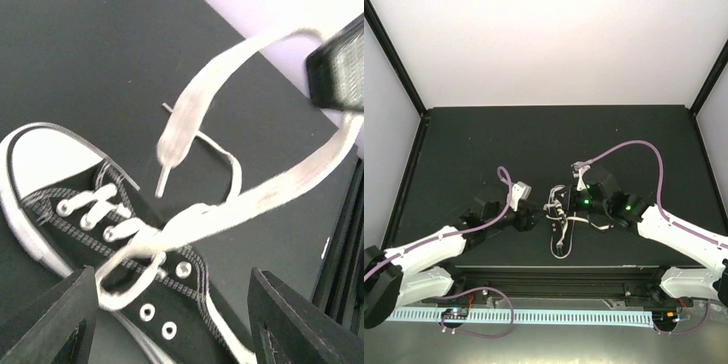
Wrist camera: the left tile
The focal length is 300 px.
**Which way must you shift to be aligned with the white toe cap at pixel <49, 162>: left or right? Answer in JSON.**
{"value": "left"}

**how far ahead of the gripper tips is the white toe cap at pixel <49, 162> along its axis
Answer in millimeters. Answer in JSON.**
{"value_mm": 115}

